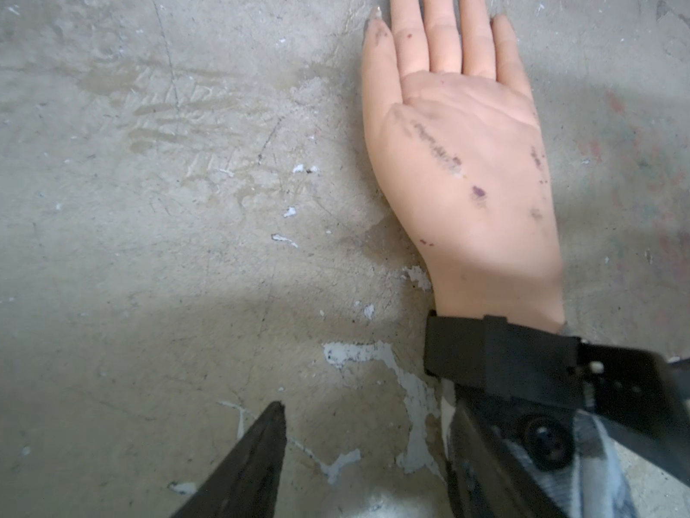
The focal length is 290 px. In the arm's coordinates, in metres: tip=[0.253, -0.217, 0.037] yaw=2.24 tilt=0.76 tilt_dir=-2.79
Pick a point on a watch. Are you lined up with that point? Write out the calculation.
Watch: pixel (499, 353)
Where the gripper would land if lowered straight down: (354, 400)
Offset right in the image ≈ 0.037 m
Offset up in the image ≈ 0.019 m
Image right, in the arm's axes = (cos(yaw), sin(yaw)) = (cos(2.24), sin(2.24)) = (-0.620, 0.784)
Image up, in the arm's axes = (-sin(yaw), cos(yaw)) = (-0.784, -0.620)
Move = offset right × image right + offset up × image up = 0.037 × (-0.620, 0.784) + 0.019 × (-0.784, -0.620) = (-0.038, 0.017) m
New position = tip + move = (0.253, -0.217) + (-0.038, 0.017) = (0.215, -0.200) m
Distance to move = √((-0.038)² + 0.017²) = 0.042 m
Lined up (within 0.02 m)? 0.042 ≥ 0.02, so no
